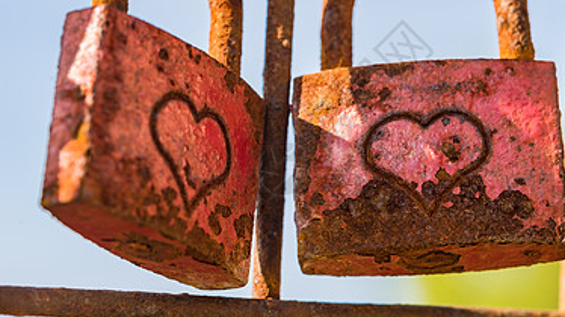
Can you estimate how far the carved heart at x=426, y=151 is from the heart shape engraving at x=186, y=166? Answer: 38 millimetres
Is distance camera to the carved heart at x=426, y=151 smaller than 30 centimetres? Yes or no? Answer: yes
